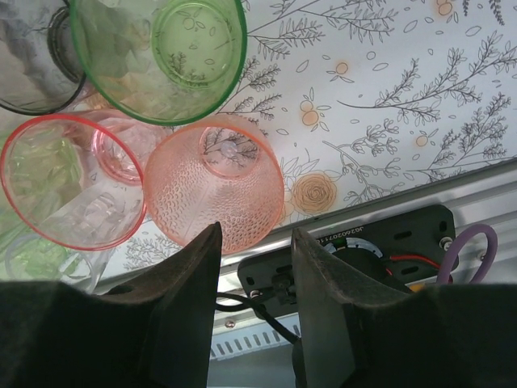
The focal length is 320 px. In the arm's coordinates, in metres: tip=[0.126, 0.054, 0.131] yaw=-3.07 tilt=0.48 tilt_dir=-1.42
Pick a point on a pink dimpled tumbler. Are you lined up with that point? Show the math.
Pink dimpled tumbler: at (214, 171)
Going straight down, the gripper lands at: (264, 158)
Error right in the image ≈ -0.042 m
Error up in the image ≈ -0.011 m
Image right, in the arm's axes = (cos(yaw), sin(yaw)) = (cos(-3.07), sin(-3.07)) = (-0.997, -0.072)
Image up, in the arm's axes = (-sin(yaw), cos(yaw)) = (0.072, -0.997)
Move = error right × image right + error up × image up = -0.042 × (-0.997, -0.072) + (-0.011) × (0.072, -0.997) = (0.041, 0.014) m
Target = tip + move = (0.126, 0.054) + (0.041, 0.014) = (0.167, 0.068) m
Distance to move = √(0.041² + 0.014²) = 0.043 m
Lined up (within 0.02 m)? 0.043 ≥ 0.02, so no
